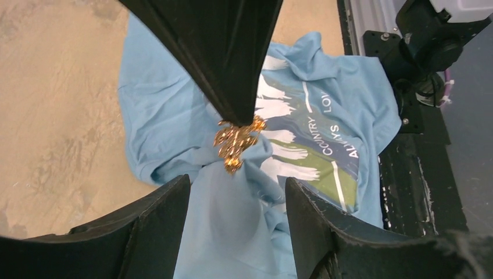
### How close are the fingertips to the small gold leaf-like brooch, distance-wise? Say it as you would aloud.
Three centimetres

